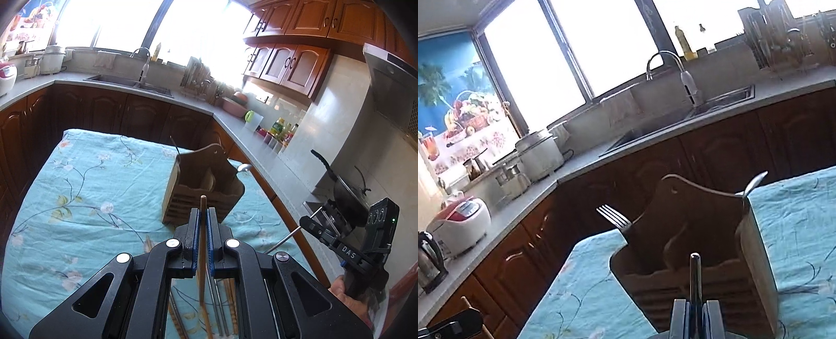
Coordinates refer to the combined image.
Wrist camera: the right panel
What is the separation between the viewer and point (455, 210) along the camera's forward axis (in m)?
1.262

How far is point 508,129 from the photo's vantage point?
2.410 metres

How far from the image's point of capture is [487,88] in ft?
7.612

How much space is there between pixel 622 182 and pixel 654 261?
1189 mm

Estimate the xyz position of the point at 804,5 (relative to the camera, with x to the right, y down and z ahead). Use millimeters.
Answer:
(956, -1032, 1457)

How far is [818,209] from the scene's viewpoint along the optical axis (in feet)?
1.381

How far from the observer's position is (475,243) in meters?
1.296

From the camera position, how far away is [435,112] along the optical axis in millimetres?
1837

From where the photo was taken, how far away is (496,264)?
1190 mm

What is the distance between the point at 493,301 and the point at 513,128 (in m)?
1.645

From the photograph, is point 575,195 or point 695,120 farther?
point 575,195

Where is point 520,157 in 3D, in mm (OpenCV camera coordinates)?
(-700, -95, 1983)

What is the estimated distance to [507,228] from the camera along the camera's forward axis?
130.3 centimetres

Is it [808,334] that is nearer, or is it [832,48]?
[808,334]

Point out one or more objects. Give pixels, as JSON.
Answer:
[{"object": "metal chopstick", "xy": [696, 285]}]

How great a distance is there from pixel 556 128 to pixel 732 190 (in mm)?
1338

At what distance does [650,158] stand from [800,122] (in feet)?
2.207

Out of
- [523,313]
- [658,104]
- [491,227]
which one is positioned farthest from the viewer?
[658,104]
